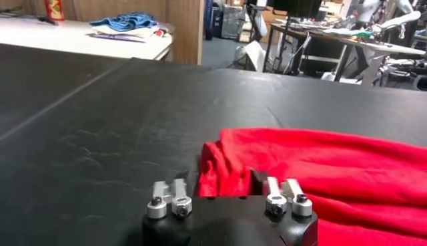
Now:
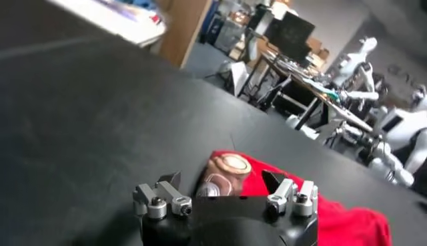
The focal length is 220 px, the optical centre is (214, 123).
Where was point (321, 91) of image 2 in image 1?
[349, 34]
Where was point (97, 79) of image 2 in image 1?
[128, 99]
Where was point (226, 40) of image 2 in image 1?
[231, 27]
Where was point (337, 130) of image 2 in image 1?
[382, 69]
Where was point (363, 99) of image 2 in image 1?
[402, 24]
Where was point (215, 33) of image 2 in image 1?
[218, 25]
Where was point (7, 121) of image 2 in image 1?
[70, 157]
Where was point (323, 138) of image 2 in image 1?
[369, 83]
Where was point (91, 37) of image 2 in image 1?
[110, 68]
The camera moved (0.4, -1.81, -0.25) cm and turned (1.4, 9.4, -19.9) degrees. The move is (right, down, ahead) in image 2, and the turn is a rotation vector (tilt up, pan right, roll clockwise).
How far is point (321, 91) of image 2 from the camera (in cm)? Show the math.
In image 1: (349, 34)
Lens distortion: small
Corrected for the turn = (349, 34) rotated by (-1.4, -9.4, 19.9) degrees = (322, 88)
Shift in y = 88 - 91 = -3 px, too small to triangulate
Depth ≈ 180.5 cm
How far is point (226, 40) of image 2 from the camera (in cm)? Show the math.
In image 1: (231, 27)
Lens distortion: small
Corrected for the turn = (231, 27) rotated by (-1.4, -9.4, 19.9) degrees = (226, 39)
Shift in y = 39 - 40 = -1 px, too small to triangulate
Depth ≈ 608.9 cm
